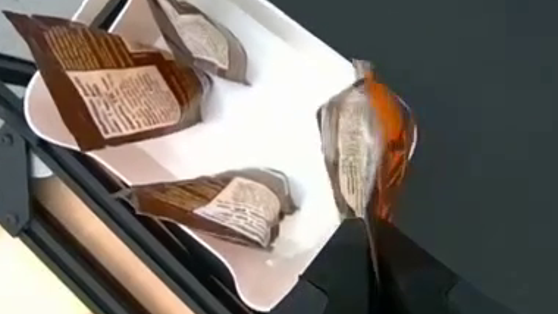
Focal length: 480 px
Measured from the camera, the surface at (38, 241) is 0.357 m away.
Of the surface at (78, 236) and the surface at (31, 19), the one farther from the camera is the surface at (78, 236).
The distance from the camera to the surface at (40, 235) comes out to 0.355 m.
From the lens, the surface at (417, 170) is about 0.315 m away.
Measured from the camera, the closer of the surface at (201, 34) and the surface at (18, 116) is the surface at (201, 34).
